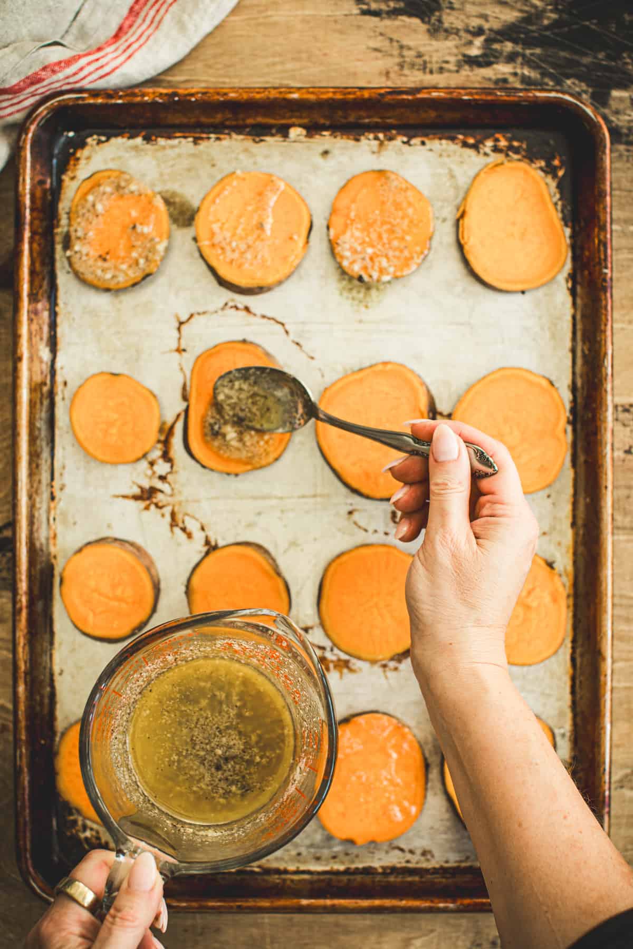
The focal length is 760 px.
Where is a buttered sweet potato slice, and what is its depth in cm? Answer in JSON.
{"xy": [376, 411], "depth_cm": 41.8}
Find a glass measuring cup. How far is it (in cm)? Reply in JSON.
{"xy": [120, 772], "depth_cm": 34.7}
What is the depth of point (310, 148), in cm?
42.4
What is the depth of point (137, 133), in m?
0.424
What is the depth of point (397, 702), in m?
0.420
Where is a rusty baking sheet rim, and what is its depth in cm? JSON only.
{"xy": [42, 407], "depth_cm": 42.1}
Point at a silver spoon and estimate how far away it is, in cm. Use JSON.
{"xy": [299, 405], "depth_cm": 40.6}
